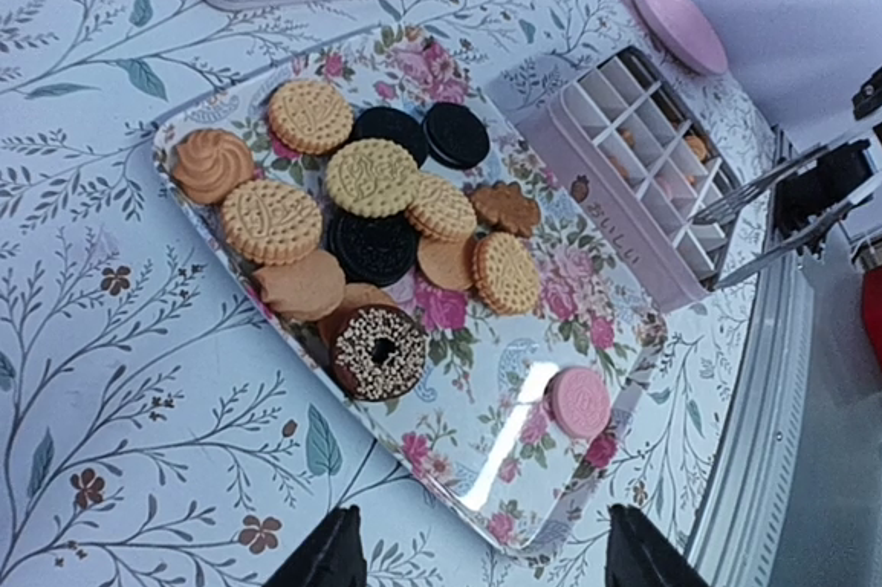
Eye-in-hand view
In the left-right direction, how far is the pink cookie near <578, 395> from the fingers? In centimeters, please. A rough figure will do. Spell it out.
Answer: Six centimetres right
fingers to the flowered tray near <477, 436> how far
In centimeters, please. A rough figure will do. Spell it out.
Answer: Seventeen centimetres
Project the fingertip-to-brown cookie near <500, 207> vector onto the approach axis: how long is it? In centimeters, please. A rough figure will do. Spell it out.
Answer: Twenty-four centimetres
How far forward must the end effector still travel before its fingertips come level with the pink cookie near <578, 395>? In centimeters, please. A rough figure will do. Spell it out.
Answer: Eighteen centimetres
